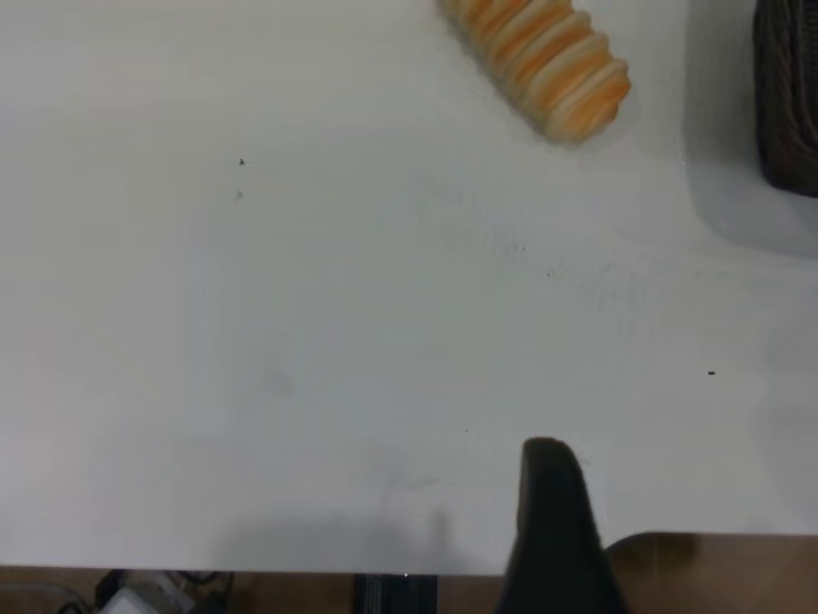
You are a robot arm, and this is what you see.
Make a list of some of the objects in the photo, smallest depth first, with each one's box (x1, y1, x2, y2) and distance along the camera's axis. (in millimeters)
dark brown woven basket: [754, 0, 818, 197]; 416 mm
bread roll: [444, 0, 630, 142]; 449 mm

